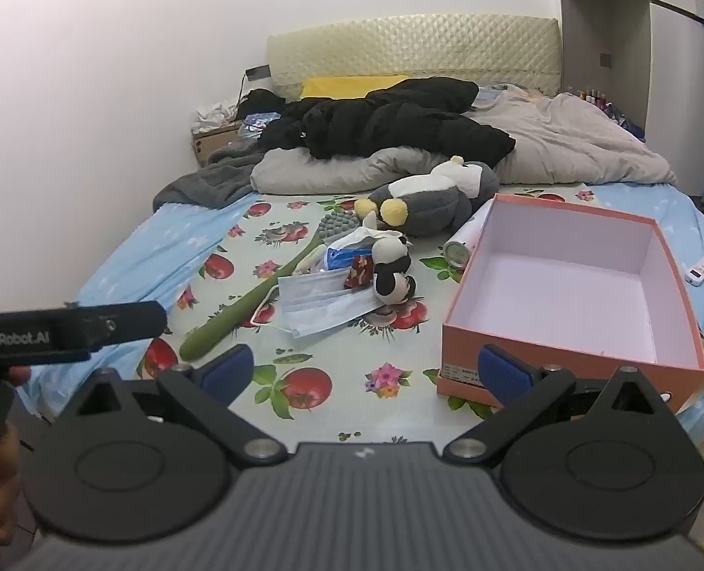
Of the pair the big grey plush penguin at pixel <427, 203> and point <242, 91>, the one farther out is point <242, 91>.
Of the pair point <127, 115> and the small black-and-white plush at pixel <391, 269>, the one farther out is point <127, 115>.
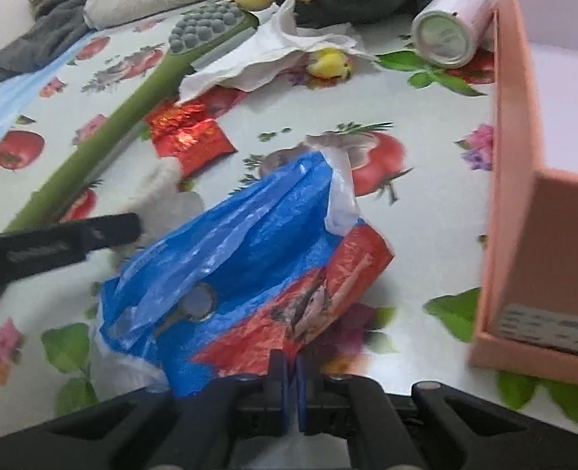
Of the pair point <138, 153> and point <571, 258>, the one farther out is point <138, 153>.
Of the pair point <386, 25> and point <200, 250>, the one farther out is point <386, 25>.
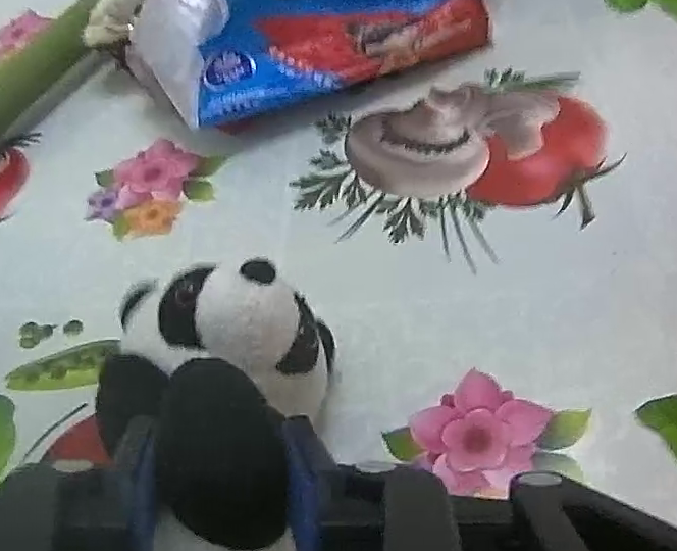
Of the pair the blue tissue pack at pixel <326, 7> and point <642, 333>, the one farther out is the blue tissue pack at pixel <326, 7>.
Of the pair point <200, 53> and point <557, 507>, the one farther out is point <200, 53>.
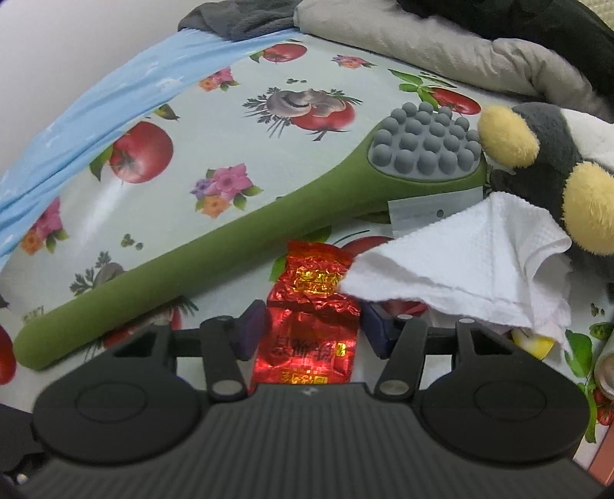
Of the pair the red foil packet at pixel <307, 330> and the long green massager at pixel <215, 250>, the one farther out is the long green massager.
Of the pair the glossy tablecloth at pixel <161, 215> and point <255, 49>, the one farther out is point <255, 49>.
